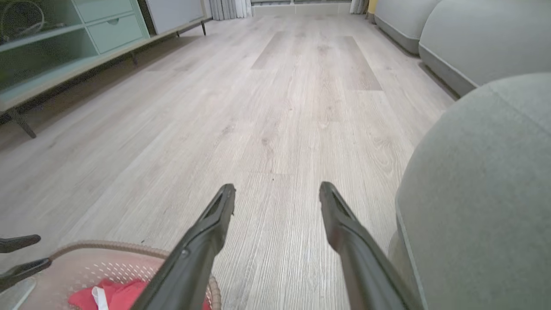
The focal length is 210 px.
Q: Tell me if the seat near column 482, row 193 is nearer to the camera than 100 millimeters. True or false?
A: False.
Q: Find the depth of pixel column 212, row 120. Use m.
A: About 0.915 meters.
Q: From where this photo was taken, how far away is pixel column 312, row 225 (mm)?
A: About 503 millimeters.
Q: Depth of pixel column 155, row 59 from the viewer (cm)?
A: About 174.3 centimeters.
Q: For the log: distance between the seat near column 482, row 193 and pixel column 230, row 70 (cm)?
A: About 142.3 centimeters.
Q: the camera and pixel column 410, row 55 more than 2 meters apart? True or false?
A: False.
